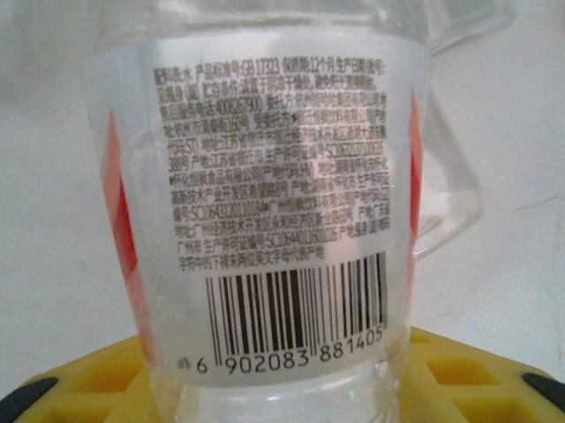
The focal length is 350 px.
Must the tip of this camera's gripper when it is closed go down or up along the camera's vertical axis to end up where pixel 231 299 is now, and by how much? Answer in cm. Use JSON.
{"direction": "up", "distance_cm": 2.2}

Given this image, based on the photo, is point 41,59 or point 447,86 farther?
point 447,86

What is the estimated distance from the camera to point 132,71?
5.0 cm

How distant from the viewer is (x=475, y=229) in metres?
0.23

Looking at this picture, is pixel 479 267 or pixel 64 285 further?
pixel 479 267

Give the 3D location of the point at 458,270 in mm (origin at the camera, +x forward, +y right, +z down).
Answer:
(223, 113, 39)

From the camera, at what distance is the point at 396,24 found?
0.20 m

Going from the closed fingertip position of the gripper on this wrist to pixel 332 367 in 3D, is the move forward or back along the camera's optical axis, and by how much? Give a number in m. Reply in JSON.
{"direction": "back", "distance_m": 0.038}

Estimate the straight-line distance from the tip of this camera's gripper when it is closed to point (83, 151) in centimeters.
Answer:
14.0

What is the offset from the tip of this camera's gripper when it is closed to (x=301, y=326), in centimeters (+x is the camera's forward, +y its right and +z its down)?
(-4.0, 0.1, -1.7)

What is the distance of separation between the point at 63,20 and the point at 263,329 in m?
0.19

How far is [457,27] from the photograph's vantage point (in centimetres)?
21.9

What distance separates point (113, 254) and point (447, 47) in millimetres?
230

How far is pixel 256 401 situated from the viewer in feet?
0.17

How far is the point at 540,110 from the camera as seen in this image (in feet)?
0.77

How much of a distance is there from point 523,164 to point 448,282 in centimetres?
9.7

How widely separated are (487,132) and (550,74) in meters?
0.07

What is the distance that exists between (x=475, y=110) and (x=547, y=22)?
0.09m

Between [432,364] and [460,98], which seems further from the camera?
[460,98]

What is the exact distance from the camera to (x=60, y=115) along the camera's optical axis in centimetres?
16.6

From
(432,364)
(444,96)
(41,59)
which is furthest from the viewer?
(444,96)

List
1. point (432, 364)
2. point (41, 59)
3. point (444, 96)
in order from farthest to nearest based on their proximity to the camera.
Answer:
1. point (444, 96)
2. point (41, 59)
3. point (432, 364)

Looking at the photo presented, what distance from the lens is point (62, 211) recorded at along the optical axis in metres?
0.17

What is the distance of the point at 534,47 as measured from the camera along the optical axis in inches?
9.20

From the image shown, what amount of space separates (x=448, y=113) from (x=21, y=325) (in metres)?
0.26

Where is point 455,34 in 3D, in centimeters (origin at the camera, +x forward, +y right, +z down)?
(21.8, 11.0, -11.2)

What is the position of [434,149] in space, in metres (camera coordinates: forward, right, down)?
(0.216, 0.095, -0.039)
